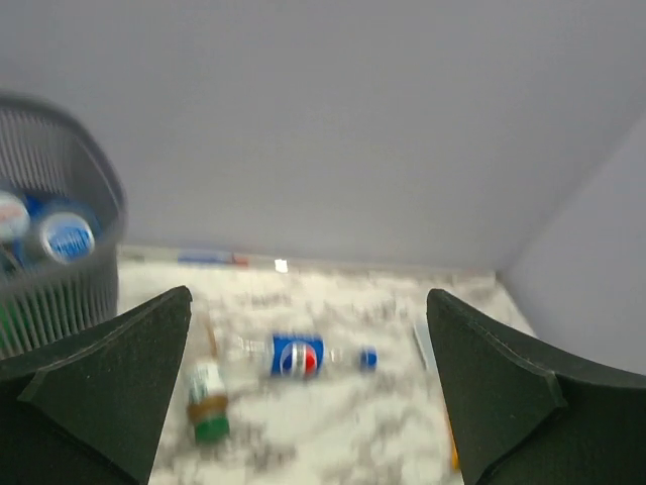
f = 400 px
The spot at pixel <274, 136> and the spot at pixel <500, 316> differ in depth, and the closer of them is the spot at pixel <274, 136>.
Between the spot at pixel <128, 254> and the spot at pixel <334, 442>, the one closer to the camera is the spot at pixel <334, 442>.
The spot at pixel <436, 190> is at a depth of 0.724 m.
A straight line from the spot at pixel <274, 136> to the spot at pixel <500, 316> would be 0.603 m long.
